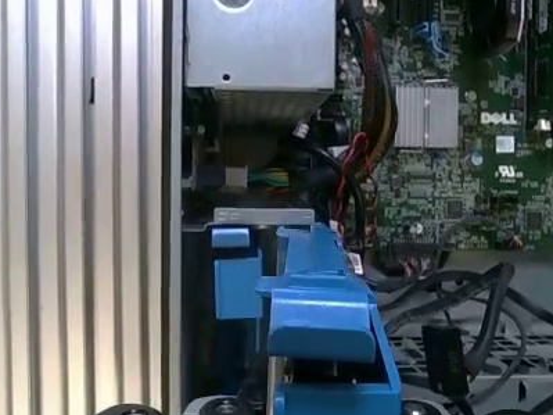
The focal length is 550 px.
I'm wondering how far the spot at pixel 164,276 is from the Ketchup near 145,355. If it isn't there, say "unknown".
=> unknown
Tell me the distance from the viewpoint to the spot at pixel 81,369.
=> ~381 mm
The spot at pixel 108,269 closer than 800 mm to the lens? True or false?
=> true
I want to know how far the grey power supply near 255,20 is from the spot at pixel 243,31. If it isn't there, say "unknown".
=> ~7 mm
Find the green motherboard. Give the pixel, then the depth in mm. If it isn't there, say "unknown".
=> 516,143, 387 mm
